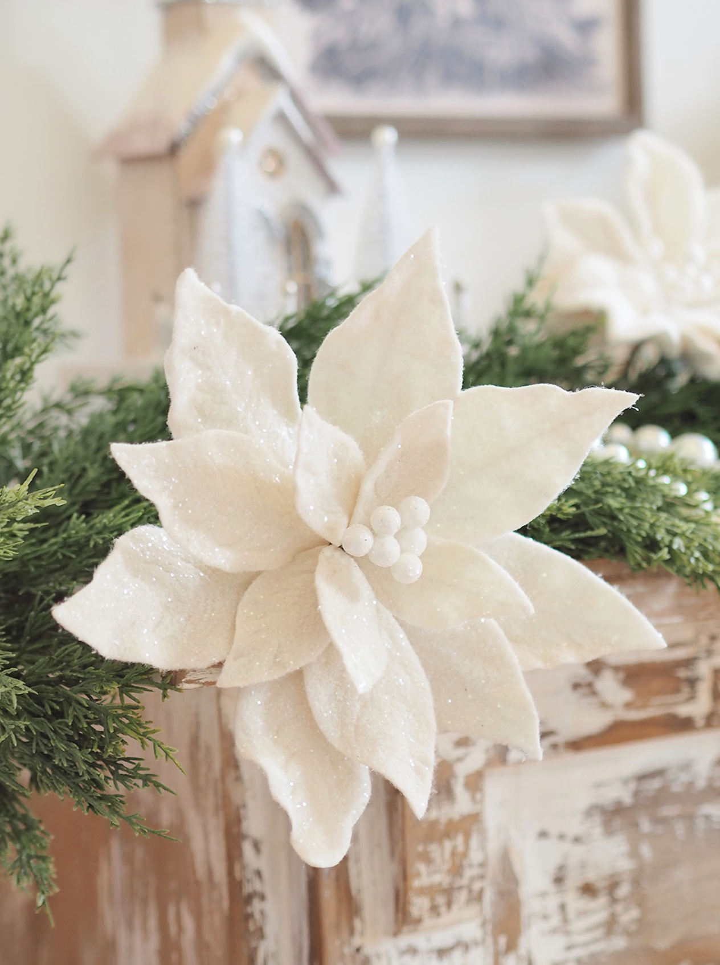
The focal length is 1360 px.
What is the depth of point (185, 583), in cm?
48.8
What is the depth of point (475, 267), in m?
1.059
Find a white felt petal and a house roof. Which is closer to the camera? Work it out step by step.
White felt petal: at (389, 354), depth ≈ 50.2 cm
House roof: at (201, 91), depth ≈ 84.2 cm
Comparison: 50.2 < 84.2
Answer: white felt petal
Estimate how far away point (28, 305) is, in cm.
59.2
